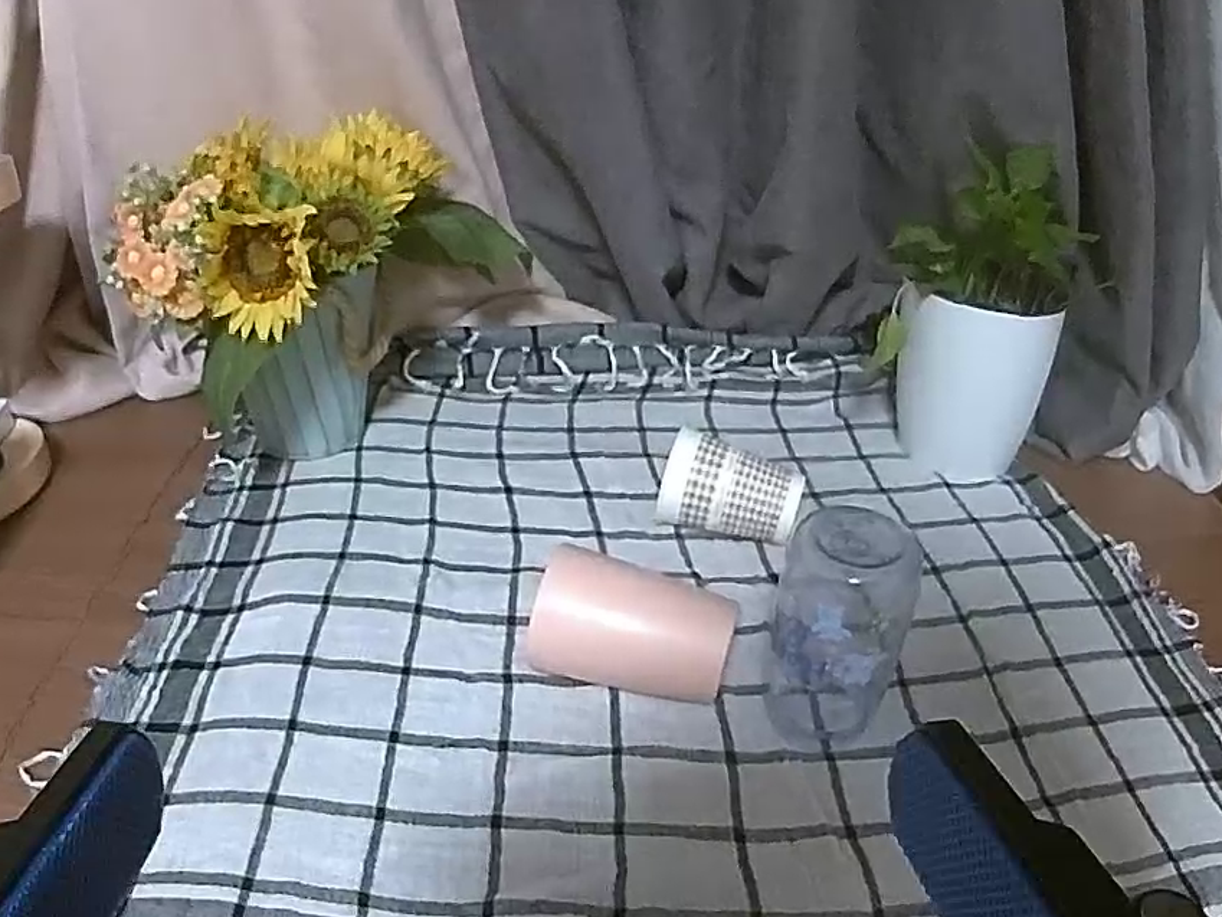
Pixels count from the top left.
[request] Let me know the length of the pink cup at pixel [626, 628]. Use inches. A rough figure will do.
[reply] 4 in
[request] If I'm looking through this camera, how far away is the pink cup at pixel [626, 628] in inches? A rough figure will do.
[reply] 18 in
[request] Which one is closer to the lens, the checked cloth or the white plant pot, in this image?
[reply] The checked cloth
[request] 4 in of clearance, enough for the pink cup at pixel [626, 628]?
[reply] Yes
